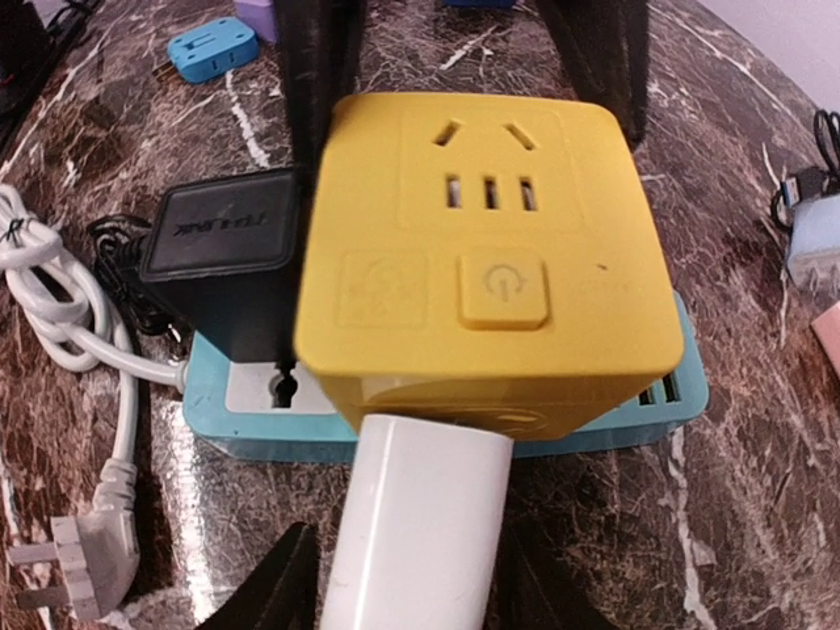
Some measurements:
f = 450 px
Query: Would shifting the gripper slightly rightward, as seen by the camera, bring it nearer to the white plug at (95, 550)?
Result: no
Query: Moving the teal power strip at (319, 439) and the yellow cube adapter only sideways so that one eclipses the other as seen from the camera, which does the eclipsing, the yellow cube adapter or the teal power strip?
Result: the yellow cube adapter
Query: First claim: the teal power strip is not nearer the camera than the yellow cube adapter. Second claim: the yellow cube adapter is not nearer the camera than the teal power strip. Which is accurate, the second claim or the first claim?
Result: the first claim
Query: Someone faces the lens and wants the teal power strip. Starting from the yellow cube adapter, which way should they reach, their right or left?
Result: right
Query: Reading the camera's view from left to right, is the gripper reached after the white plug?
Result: yes
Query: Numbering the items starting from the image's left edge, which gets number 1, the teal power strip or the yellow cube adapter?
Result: the teal power strip
